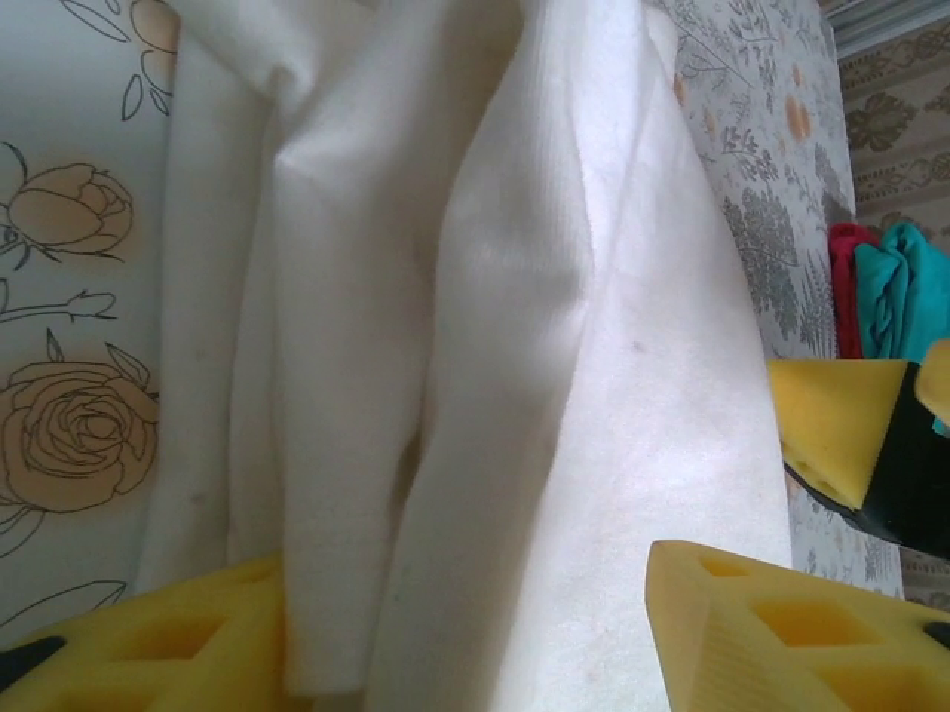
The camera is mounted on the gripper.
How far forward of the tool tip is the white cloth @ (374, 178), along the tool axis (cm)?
3.0
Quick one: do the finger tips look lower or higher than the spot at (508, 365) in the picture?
lower
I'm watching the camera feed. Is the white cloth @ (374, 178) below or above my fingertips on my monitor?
above
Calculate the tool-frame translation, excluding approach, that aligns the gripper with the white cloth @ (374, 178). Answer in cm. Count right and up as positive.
(-2.0, 5.7)
